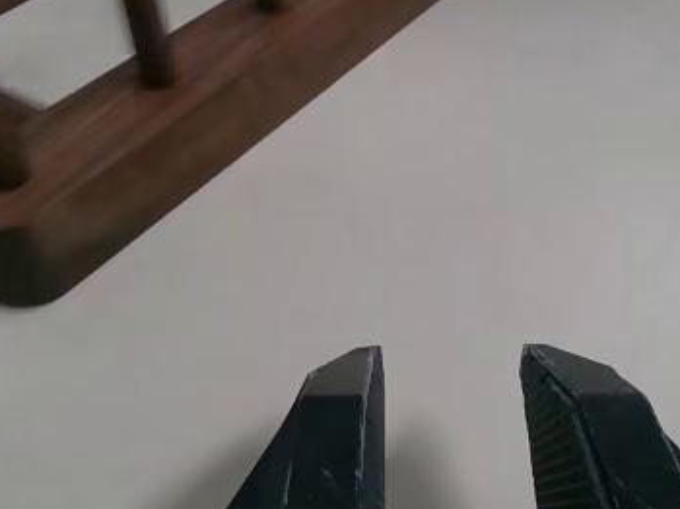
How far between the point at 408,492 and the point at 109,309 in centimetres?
6.8

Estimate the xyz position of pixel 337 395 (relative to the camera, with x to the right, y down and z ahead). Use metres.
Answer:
(0.000, 0.015, 0.082)

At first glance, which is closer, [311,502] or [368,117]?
[311,502]

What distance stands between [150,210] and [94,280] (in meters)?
0.019

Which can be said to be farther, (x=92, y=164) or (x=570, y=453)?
(x=92, y=164)

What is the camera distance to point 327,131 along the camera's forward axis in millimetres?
184

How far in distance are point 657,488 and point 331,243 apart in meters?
0.099

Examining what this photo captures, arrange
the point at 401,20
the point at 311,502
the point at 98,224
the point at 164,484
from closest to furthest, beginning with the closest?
the point at 311,502
the point at 164,484
the point at 98,224
the point at 401,20

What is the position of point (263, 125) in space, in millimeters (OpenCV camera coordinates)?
(-17, -30, 180)

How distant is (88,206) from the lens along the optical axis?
146mm

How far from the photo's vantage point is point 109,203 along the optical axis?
0.150m

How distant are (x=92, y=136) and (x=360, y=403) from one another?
0.312ft

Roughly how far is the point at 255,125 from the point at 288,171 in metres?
0.014

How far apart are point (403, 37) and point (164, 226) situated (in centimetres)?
9.0

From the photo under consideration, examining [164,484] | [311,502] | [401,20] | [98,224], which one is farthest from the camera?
[401,20]

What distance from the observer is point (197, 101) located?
0.527ft

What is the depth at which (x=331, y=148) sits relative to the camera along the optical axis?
179 millimetres

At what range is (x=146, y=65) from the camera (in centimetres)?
15.8

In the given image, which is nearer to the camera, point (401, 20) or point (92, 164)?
point (92, 164)

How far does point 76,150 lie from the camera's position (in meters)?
0.149

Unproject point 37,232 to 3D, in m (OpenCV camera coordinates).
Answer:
(-0.053, -0.004, 0.138)

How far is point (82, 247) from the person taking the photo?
0.486 feet

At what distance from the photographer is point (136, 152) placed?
0.497 feet
